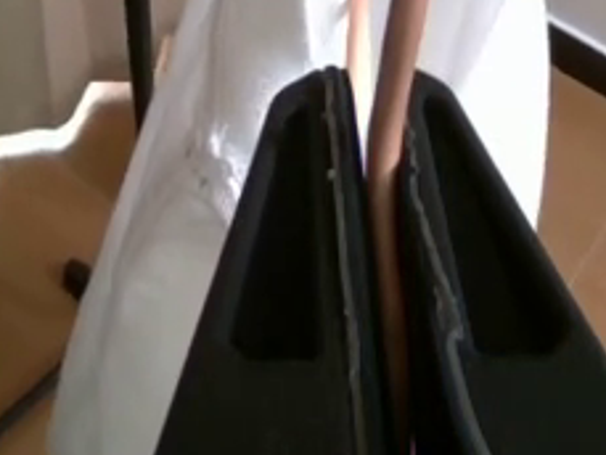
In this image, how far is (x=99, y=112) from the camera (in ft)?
4.961

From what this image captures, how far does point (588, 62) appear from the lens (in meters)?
1.607

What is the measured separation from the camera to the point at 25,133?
4.556ft

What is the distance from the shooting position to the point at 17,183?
1439 mm

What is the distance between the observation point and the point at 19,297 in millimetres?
1317

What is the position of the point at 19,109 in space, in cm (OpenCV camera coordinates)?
(-44.8, -18.7, 134.1)

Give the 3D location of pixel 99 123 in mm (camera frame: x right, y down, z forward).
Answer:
(-367, -189, 1527)

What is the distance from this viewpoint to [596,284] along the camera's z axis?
1.421 meters

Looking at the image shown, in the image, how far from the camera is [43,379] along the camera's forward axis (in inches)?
48.58

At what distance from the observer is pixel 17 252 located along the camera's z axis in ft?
4.462

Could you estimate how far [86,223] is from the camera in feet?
4.600

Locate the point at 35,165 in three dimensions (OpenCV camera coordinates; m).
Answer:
(-0.459, -0.109, 1.465)
